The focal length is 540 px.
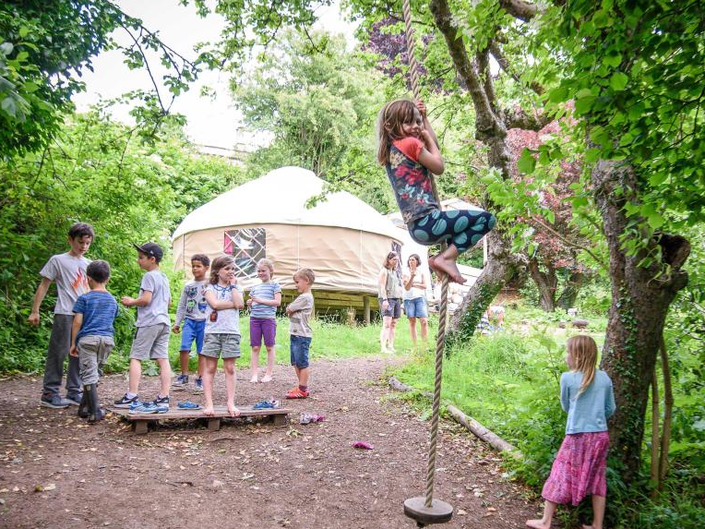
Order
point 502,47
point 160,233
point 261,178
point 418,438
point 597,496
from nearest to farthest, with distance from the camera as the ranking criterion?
point 597,496 → point 418,438 → point 502,47 → point 160,233 → point 261,178

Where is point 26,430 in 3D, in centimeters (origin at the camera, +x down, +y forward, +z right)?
(140, 467, -274)

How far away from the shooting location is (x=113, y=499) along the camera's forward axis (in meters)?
3.37

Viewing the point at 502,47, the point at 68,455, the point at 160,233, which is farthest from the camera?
the point at 160,233

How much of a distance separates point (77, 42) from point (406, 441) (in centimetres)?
557

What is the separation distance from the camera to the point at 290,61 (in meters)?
18.9

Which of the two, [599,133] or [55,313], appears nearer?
[599,133]

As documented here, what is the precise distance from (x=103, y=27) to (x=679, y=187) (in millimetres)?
6233

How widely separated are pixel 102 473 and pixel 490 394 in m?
3.77

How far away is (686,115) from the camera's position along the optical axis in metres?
2.74

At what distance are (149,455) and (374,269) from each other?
9637 millimetres

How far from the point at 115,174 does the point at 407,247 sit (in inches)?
404

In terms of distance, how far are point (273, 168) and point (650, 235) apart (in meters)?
17.3

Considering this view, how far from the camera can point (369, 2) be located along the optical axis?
672 cm

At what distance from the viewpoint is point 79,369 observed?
535cm

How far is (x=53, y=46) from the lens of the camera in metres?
6.09

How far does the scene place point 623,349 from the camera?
339 cm

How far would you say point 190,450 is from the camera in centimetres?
450

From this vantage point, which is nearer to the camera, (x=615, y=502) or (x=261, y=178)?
(x=615, y=502)

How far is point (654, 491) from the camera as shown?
3315 mm

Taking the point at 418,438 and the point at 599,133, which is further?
the point at 418,438

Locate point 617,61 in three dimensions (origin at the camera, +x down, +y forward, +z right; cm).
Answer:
(-84, 217, 110)

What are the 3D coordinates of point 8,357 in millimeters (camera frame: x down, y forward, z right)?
(1176, 7000, -4303)
